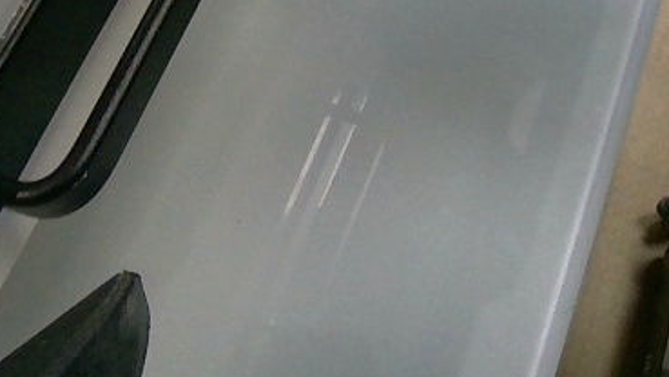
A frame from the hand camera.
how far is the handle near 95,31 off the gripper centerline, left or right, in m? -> left 0.087 meters
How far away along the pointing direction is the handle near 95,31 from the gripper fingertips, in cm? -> 12.3 centimeters
